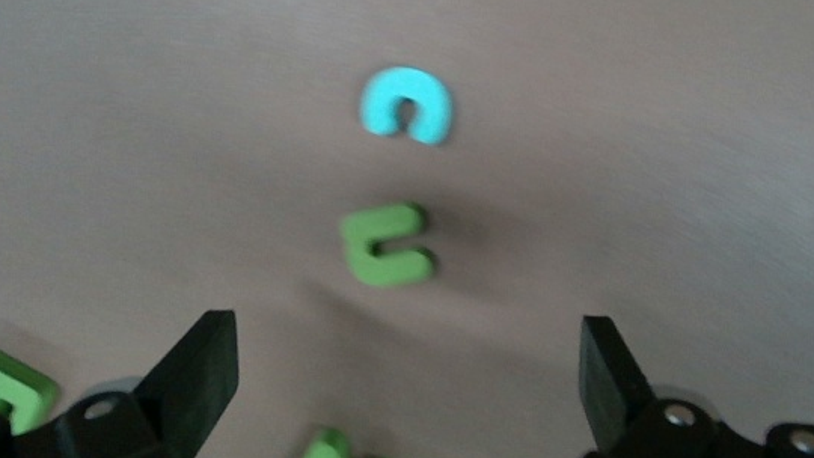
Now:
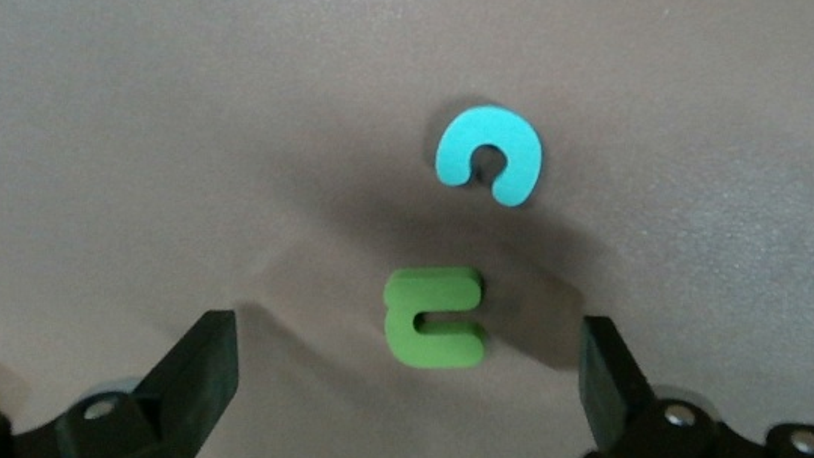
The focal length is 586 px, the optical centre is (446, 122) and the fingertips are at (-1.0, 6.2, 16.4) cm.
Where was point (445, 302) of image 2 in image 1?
[392, 229]
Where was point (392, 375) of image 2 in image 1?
[360, 299]
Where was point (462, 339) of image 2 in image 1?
[411, 259]
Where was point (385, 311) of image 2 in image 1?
[342, 242]
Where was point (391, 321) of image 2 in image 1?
[349, 250]
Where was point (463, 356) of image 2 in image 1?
[415, 272]
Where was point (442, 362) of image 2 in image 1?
[398, 279]
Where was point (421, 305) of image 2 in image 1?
[371, 234]
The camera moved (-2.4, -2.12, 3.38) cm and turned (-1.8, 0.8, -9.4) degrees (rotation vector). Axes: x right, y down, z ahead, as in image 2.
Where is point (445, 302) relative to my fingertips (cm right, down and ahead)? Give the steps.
Same point in image 1: (392, 229)
Lens distortion: small
Without the rotation = (392, 229) rotated by (1.8, -0.8, 9.4) degrees = (369, 199)
Disparity in y = 199 − 302 = -103 px
Pixels from centre = 199 − 122 = 77 px
Depth = (focal length × move down − pixels from centre × move ahead) ÷ disparity = (586 × (-2.12) − 77 × 3.38) ÷ (-103) = (-1242.32 − 260.26) ÷ (-103) = -1502.58 ÷ (-103) = 14.6 cm
Right of the camera = (x − centre x) × depth ÷ focal length = (445 − 446) × 14.6 ÷ 586 = 0.0 cm
Down from the camera = (y − centre y) × depth ÷ focal length = (302 − 122) × 14.6 ÷ 586 = 4.5 cm
Offset = (right, down, depth) − fingertips = (0.0, 4.5, 14.6) − (-1.0, 6.2, 16.4) = (1.0, -1.7, -1.8) cm
Between the fingers? no
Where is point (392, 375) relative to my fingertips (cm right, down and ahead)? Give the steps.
Same point in image 1: (360, 299)
Lens distortion: small
Without the rotation = (360, 299) rotated by (1.8, -0.8, 9.4) degrees = (326, 263)
Disparity in y = 263 − 375 = -112 px
Pixels from centre = 263 − 122 = 141 px
Depth = (focal length × move down − pixels from centre × move ahead) ÷ disparity = (586 × (-2.12) − 141 × 3.38) ÷ (-112) = (-1242.32 − 476.58) ÷ (-112) = -1718.9 ÷ (-112) = 15.3 cm
Right of the camera = (x − centre x) × depth ÷ focal length = (392 − 446) × 15.3 ÷ 586 = -1.4 cm
Down from the camera = (y − centre y) × depth ÷ focal length = (375 − 122) × 15.3 ÷ 586 = 6.6 cm
Offset = (right, down, depth) − fingertips = (-1.4, 6.6, 15.3) − (-1.0, 6.2, 16.4) = (-0.4, 0.4, -1.1) cm
Between the fingers? yes
